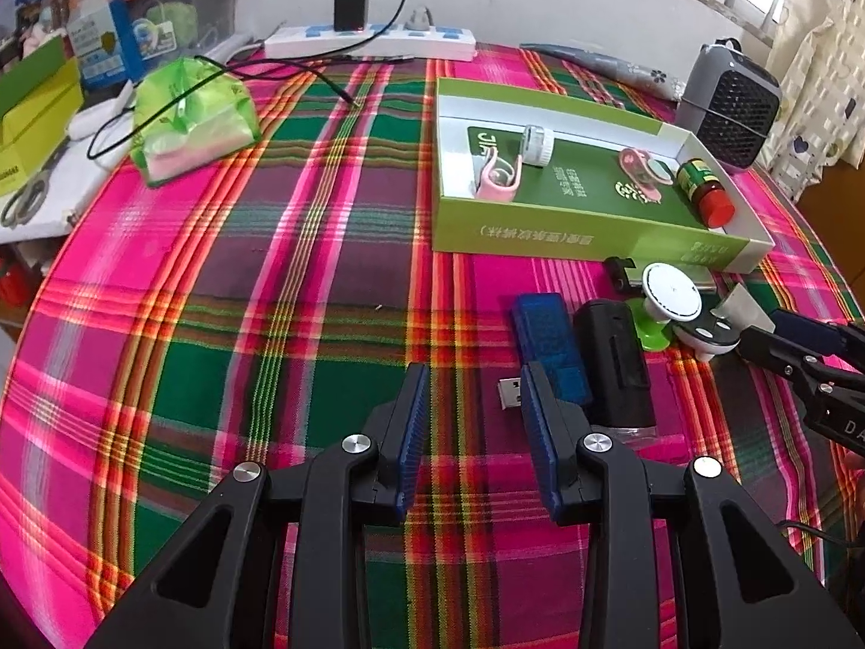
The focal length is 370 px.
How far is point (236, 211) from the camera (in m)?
0.180
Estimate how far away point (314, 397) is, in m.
0.128
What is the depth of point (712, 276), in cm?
21.2
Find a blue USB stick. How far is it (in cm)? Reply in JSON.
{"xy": [548, 344], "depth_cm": 14.3}
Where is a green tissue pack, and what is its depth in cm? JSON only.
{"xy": [192, 123], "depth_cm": 16.8}
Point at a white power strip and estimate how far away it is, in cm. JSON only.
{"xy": [376, 47], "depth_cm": 35.0}
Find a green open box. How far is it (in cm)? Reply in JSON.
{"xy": [593, 236], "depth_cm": 18.0}
